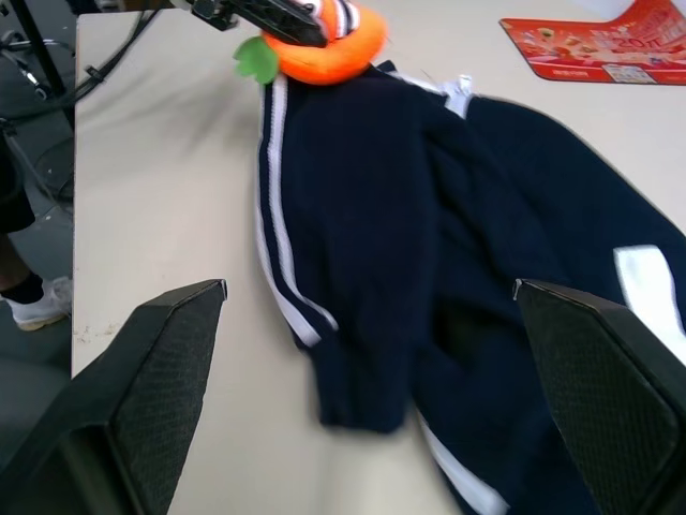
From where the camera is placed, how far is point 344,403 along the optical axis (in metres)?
0.217

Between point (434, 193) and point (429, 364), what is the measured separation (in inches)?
4.31

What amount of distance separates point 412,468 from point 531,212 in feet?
0.550

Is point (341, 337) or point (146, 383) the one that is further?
point (341, 337)

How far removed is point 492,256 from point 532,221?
0.126 ft

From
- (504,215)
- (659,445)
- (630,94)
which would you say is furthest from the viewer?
(630,94)

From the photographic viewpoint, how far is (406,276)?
235mm

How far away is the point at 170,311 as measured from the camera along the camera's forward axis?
7.3cm

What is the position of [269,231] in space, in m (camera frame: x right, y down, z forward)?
(-0.043, -0.016, 0.262)

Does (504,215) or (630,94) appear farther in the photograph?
(630,94)

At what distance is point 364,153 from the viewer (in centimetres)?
28.1

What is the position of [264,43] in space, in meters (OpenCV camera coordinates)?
(-0.051, -0.145, 0.285)

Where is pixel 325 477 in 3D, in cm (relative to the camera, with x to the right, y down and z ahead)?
(-0.7, 10.9, 20.7)

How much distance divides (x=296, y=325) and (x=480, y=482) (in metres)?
0.120

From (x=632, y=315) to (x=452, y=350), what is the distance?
16.3 centimetres

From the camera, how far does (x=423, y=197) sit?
0.258 m

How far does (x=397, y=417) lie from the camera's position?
0.211m

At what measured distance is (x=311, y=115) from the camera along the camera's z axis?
30.1cm

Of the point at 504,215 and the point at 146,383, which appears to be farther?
the point at 504,215

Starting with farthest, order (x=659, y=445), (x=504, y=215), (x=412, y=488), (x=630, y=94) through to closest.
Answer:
(x=630, y=94) → (x=504, y=215) → (x=412, y=488) → (x=659, y=445)

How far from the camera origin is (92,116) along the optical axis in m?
0.412

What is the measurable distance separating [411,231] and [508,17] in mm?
590

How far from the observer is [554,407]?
0.084 metres
